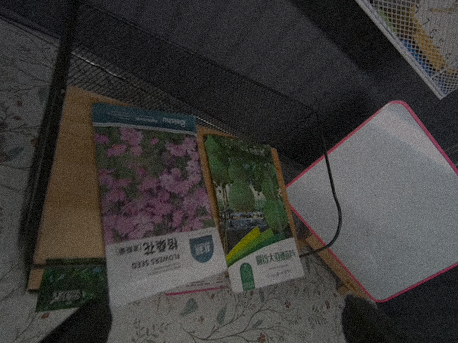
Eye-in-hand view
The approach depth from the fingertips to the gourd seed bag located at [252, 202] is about 7.9 inches.
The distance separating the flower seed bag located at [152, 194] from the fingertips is 6.2 inches.
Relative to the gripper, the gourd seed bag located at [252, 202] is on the right.
